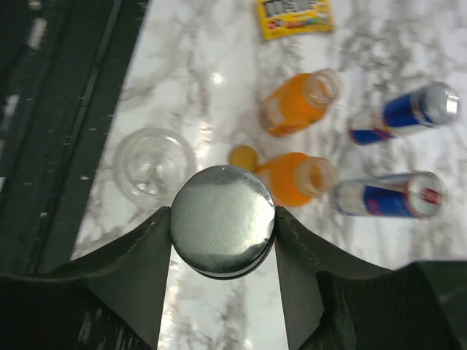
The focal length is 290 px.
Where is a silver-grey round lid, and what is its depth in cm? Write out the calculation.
Location: (222, 211)
Endpoints: (216, 277), (227, 166)
Size in pixels = √((227 - 216)² + (277 - 166)²) = 112 px
Physical size ≈ 5.2 cm
Distance from the camera = focal length × physical size / size in pixels = 290 × 5.2 / 112 = 13.5 cm
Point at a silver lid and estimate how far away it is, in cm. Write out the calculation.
Location: (440, 101)
Endpoints: (440, 82), (440, 124)
Size in pixels = 124 - 82 = 42 px
Physical size ≈ 5.0 cm
Distance from the camera = focal length × physical size / size in pixels = 290 × 5.0 / 42 = 34.5 cm
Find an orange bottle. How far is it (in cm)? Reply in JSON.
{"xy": [300, 102], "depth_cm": 31.7}
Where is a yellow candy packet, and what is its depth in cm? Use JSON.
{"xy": [282, 17], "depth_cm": 40.6}
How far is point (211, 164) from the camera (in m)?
0.37
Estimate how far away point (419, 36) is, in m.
0.52
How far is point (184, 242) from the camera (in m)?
0.13
